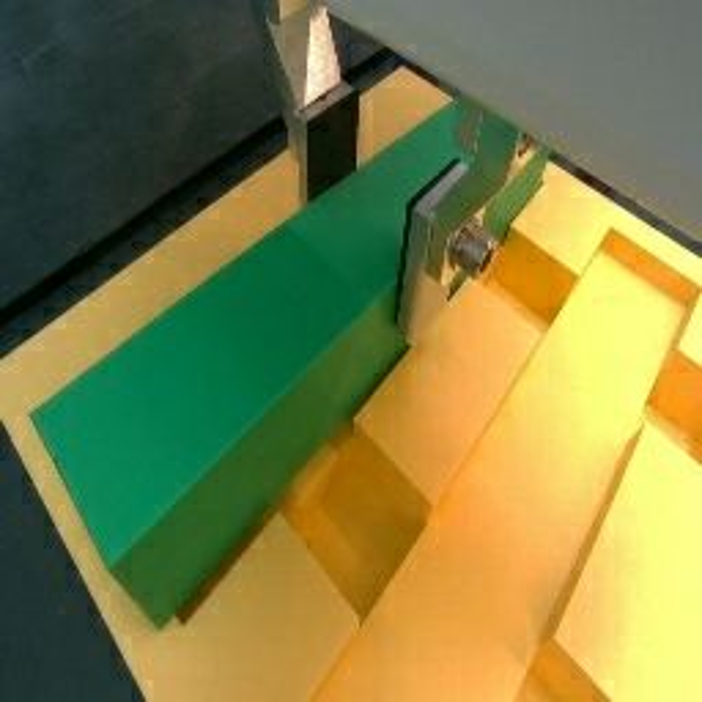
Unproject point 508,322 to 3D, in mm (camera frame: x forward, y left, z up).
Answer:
(163, -63, 9)

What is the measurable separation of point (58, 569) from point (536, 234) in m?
0.222

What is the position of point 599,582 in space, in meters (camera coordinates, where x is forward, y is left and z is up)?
(0.121, -0.073, -0.049)

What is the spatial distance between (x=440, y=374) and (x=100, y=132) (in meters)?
0.218

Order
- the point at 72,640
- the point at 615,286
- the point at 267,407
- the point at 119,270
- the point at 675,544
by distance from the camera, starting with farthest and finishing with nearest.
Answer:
the point at 119,270
the point at 615,286
the point at 72,640
the point at 675,544
the point at 267,407

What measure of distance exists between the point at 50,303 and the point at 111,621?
16.6cm

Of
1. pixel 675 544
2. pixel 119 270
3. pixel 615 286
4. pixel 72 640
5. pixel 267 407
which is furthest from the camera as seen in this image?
pixel 119 270

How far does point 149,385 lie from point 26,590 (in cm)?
11.5

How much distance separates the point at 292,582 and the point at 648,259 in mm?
181

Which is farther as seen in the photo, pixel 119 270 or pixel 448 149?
pixel 119 270

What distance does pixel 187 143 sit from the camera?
270 mm

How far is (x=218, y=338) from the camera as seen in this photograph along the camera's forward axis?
10.9 cm

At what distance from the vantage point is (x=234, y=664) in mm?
108

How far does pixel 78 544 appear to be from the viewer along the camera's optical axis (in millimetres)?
119

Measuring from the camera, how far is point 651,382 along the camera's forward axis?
0.542 feet

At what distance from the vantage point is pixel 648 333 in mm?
177

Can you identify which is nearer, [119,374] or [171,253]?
[119,374]

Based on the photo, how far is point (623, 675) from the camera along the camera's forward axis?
11.1 cm

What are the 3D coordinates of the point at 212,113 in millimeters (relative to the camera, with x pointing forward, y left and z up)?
(278, 85, 117)

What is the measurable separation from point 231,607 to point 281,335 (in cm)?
5.6

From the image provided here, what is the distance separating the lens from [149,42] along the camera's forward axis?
25.2 centimetres

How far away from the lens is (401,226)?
0.136 meters

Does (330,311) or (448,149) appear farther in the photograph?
(448,149)
